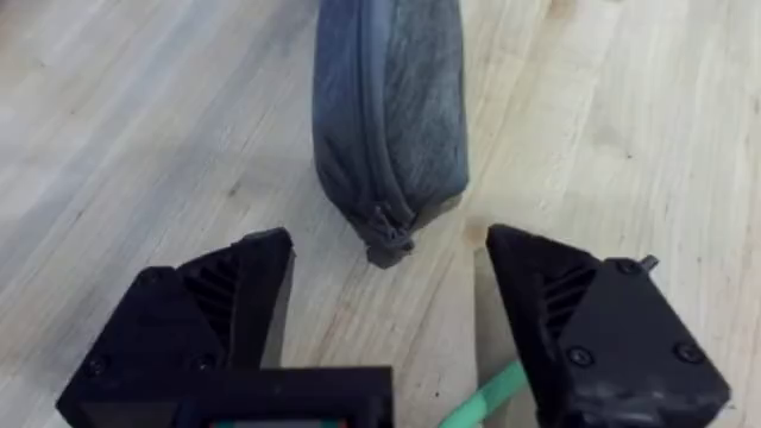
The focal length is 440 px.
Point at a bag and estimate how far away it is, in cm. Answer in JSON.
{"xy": [387, 113], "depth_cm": 16.3}
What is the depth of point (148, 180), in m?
0.229
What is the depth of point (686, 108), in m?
0.271
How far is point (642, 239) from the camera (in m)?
0.237
